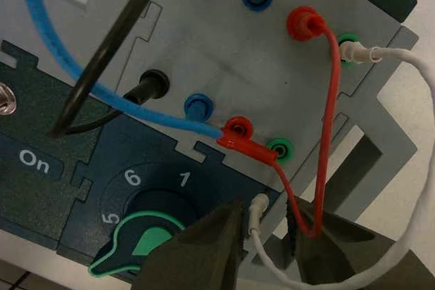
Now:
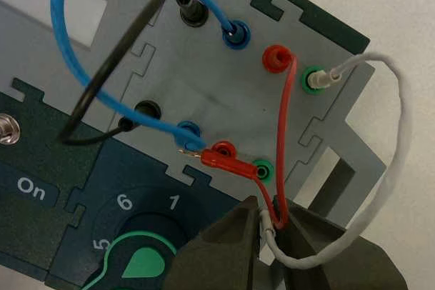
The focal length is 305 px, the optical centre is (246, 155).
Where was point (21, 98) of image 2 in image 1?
[13, 64]
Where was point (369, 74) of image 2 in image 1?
[411, 43]
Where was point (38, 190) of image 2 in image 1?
[42, 163]
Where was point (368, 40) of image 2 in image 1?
[414, 1]
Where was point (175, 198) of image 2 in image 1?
[185, 175]
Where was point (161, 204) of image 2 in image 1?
[171, 181]
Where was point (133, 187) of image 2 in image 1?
[141, 163]
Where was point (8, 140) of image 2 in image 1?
[5, 110]
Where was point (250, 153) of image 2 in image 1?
[268, 129]
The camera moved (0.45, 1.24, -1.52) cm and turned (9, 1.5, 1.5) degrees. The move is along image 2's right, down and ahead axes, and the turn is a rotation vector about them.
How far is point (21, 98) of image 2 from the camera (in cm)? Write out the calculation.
In image 1: (13, 64)
Lens distortion: small
Without the rotation = (13, 64) rotated by (-9, -1.5, -1.5) degrees = (6, 119)
Parallax in y = 119 − 98 = 21 px
Pixels from centre = 119 − 155 = -36 px
Depth = (focal length × move down − pixels from centre × move ahead) ÷ parallax = (305 × 1.24 − (-36) × (-1.52)) ÷ 21 = (378.2 − 54.72) ÷ 21 = 323.48 ÷ 21 = 15.4 cm
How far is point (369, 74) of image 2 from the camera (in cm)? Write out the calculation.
In image 1: (411, 43)
Lens distortion: small
Without the rotation = (411, 43) rotated by (-9, -1.5, -1.5) degrees = (392, 92)
Parallax in x = 392 − 369 = 23 px
Pixels from centre = 392 − 246 = 146 px
Depth = (focal length × move right − pixels from centre × move ahead) ÷ parallax = (305 × 0.45 − 146 × (-1.52)) ÷ 23 = (137.25 − (-221.92)) ÷ 23 = 359.17 ÷ 23 = 15.6 cm
